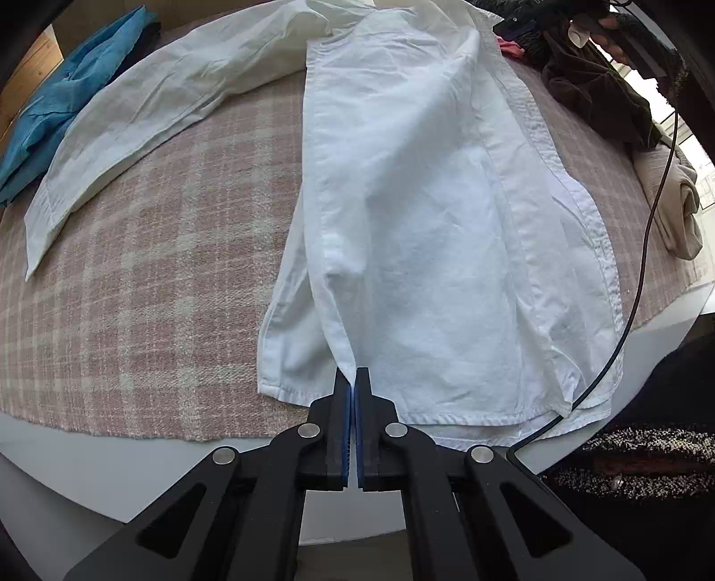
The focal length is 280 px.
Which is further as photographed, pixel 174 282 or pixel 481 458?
pixel 174 282

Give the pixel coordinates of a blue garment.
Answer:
(67,93)

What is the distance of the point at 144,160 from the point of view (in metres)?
0.147

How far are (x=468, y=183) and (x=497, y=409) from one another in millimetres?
134

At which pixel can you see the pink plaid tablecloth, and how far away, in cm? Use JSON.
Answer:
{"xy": [148, 277], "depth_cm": 13.2}

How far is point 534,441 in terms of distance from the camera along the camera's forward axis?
0.443ft

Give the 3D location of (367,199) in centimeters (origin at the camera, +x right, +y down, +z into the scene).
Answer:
(0.6, -4.9, 12.5)

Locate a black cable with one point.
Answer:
[644, 250]

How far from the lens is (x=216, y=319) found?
5.21 inches

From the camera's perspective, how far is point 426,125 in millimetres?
136

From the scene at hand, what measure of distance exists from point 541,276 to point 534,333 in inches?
1.47

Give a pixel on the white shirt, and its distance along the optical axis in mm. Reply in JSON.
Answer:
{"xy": [428, 214], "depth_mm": 139}

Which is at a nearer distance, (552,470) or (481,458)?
(481,458)

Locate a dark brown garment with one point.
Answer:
(594,93)

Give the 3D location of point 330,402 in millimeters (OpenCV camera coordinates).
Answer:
(-9, 36, 94)

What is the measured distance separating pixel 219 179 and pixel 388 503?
0.723ft

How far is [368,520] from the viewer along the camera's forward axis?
119mm

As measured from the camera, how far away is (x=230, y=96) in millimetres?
163

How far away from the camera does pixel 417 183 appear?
13.8cm

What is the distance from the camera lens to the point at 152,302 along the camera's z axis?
5.11 inches

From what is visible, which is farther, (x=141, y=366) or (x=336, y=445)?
(x=141, y=366)

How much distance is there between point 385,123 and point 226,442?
7.87 inches
